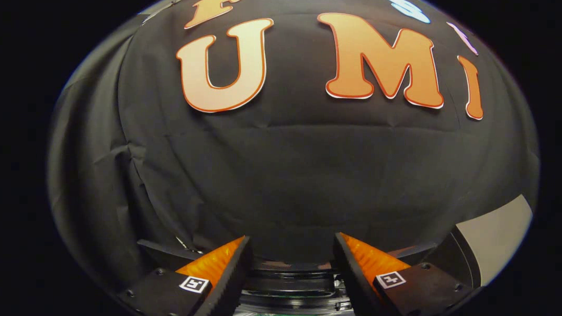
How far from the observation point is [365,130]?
391mm

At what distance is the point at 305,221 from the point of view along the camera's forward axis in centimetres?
53.8

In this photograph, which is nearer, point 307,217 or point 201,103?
point 201,103

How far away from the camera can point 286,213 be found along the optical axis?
21.24 inches

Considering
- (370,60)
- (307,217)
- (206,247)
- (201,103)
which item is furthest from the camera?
(206,247)

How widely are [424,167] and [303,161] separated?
1.290 ft

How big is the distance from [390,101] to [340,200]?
0.365 metres

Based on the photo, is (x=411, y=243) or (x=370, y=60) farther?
(x=411, y=243)

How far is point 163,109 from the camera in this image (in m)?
0.471

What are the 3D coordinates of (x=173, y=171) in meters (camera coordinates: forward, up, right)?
(0.558, -0.051, -0.418)

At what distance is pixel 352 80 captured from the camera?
344 mm

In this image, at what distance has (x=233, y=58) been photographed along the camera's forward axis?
370 mm

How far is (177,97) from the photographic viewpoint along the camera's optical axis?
44.9 centimetres

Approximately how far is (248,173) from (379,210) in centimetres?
45.7

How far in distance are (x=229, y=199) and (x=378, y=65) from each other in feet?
2.172

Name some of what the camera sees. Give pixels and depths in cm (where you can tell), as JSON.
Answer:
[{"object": "washing machine", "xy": [293, 297]}, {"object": "raised lid", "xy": [496, 235]}, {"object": "black cloth wall", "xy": [293, 177], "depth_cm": 48.1}]

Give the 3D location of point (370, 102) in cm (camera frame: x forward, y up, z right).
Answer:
(35.9, 16.6, 22.1)

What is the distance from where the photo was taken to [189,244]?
0.626 m
